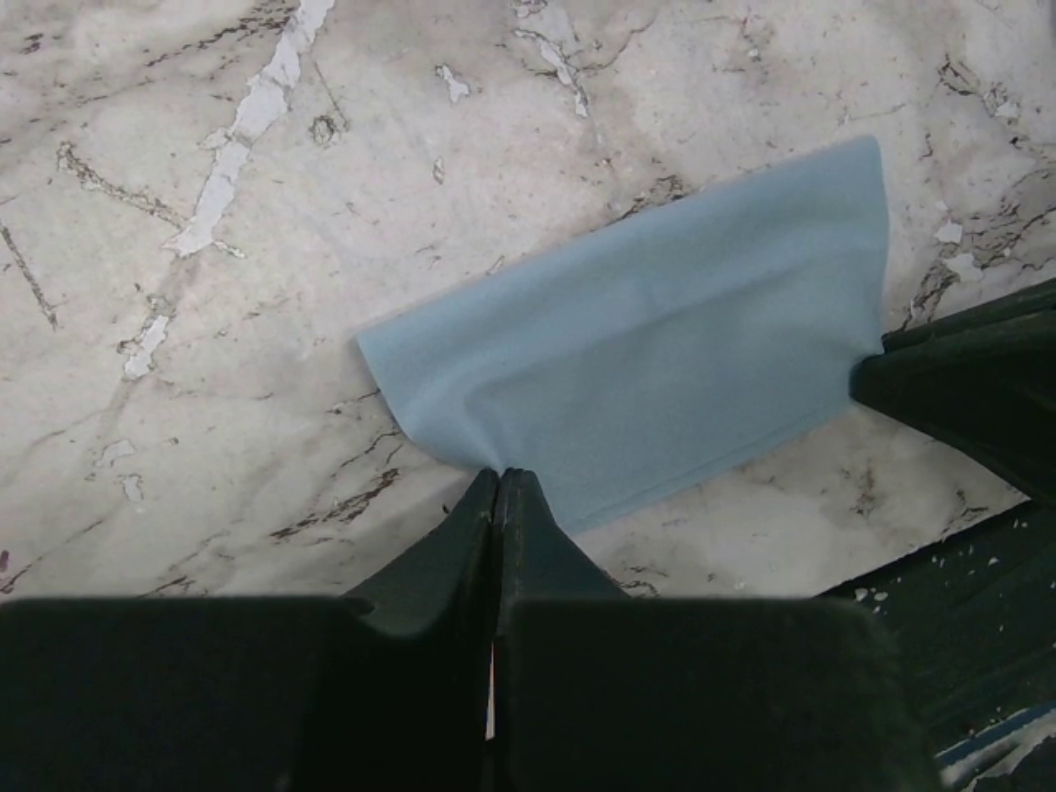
**Question:** Grasp planning: width of the light blue cloth near (647, 355)? Measure in cm. Round it.
**Answer:** 7 cm.

